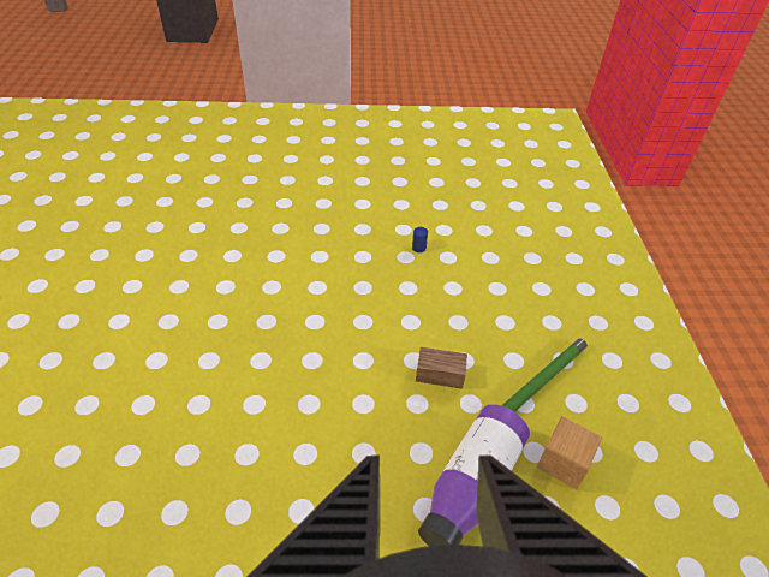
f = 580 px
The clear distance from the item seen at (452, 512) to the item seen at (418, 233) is 9 inches.
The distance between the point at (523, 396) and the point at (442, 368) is 3 inches.
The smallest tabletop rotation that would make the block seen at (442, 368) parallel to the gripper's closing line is 9°.
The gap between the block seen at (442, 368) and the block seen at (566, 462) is 3 inches.
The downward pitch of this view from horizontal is 46°.
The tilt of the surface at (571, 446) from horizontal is 0°.
